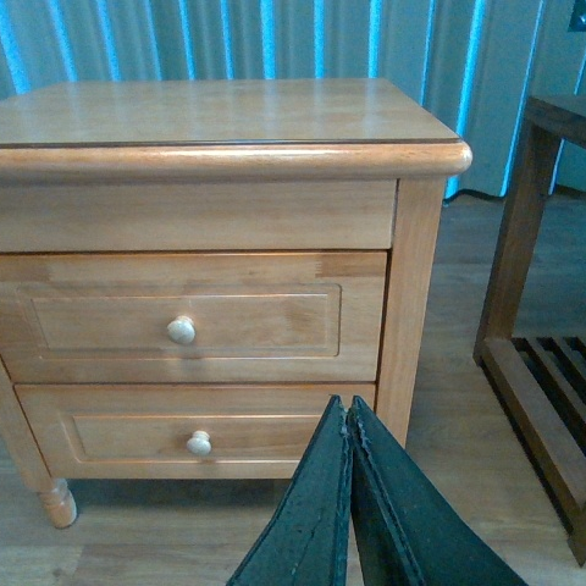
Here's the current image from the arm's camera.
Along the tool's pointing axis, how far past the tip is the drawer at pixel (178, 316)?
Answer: ~30 centimetres
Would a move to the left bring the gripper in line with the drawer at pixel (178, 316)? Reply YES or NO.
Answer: YES
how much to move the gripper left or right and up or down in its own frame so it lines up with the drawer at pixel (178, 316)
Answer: left 12 centimetres; down 17 centimetres
